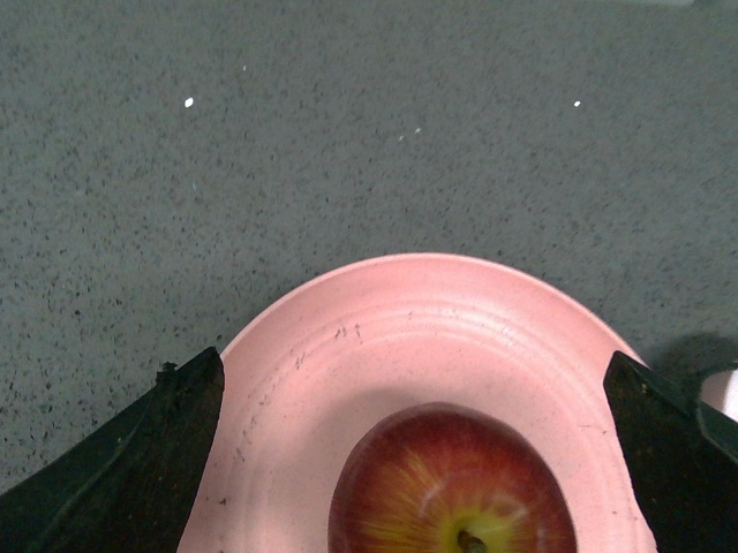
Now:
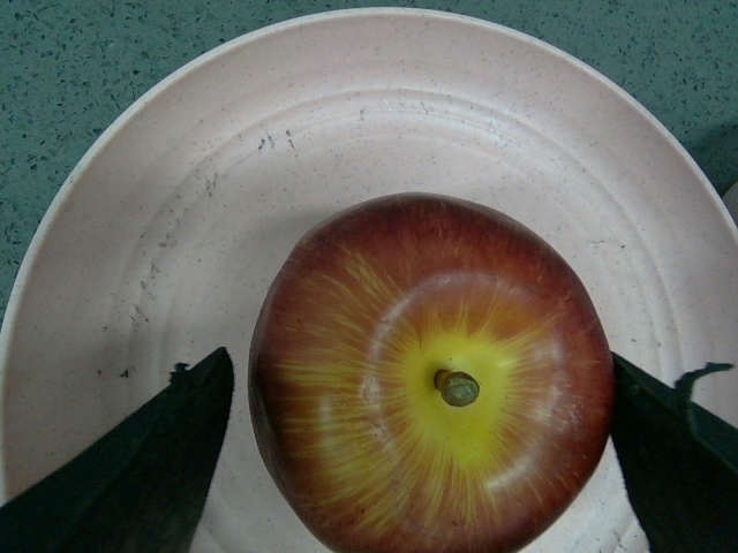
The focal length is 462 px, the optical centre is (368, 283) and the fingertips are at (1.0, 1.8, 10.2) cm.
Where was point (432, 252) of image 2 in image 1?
[461, 457]
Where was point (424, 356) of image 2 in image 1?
[453, 524]
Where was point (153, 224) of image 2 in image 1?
[257, 388]
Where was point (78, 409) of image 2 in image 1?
[191, 528]
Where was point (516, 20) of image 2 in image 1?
[524, 248]
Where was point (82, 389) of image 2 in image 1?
[194, 511]
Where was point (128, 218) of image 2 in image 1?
[242, 383]
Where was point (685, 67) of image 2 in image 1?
[654, 289]
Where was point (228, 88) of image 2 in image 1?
[322, 297]
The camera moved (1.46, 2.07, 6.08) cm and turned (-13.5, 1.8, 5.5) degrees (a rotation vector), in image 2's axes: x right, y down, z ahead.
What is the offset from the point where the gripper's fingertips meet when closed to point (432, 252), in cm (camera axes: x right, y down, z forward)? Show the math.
Same point in image 1: (461, 457)
Lens distortion: small
Without the rotation = (461, 457) rotated by (13.5, -1.8, -5.5) degrees = (451, 332)
Disparity in y = 332 − 252 = 80 px
Pixels from centre = 332 − 283 = 49 px
Depth = (focal length × move down − pixels from centre × move ahead) / disparity = (462 × 2.07 − 49 × 6.08) / 80 = (956.34 − 297.92) / 80 = 658.42 / 80 = 8.2 cm
Right of the camera = (x − centre x) × depth / focal length = (432 − 368) × 8.2 / 462 = 1.1 cm
Down from the camera = (y − centre y) × depth / focal length = (252 − 283) × 8.2 / 462 = -0.6 cm
From the fingertips = (right, down, depth) − fingertips = (1.1, -0.6, 8.2) − (1.0, 1.8, 10.2) = (0.1, -2.4, -2.0) cm
Between the fingers? no
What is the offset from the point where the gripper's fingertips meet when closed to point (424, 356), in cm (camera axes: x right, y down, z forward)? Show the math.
Same point in image 1: (453, 524)
Lens distortion: small, but the shift is too small to rely on once the turn is undone
Depth by eye ≈ 8.0 cm
Right of the camera = (x − centre x) × depth / focal length = (424 − 368) × 8.0 / 462 = 1.0 cm
Down from the camera = (y − centre y) × depth / focal length = (356 − 283) × 8.0 / 462 = 1.3 cm
From the fingertips = (right, down, depth) − fingertips = (1.0, 1.3, 8.0) − (1.0, 1.8, 10.2) = (0.0, -0.5, -2.2) cm
Between the fingers? maybe
